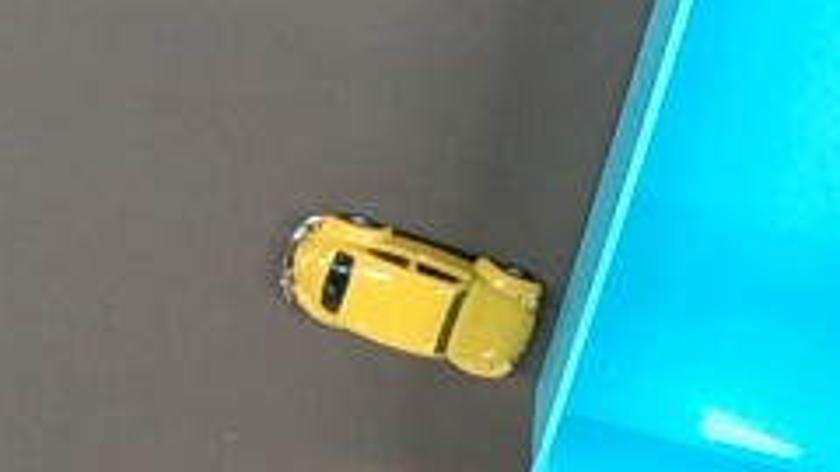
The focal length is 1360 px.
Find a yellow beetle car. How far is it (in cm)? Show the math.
Pixel: (372, 281)
Endpoints: (287, 251), (529, 331)
Apparent size = sqrt((529 - 287)^2 + (331 - 251)^2) = 255 px
Physical size: about 10.7 cm
Depth = focal length * physical size / apparent size = 1360 * 10.7 / 255 = 57.1 cm
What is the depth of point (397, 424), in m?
0.605
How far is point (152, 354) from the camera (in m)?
0.601
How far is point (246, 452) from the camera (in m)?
0.611
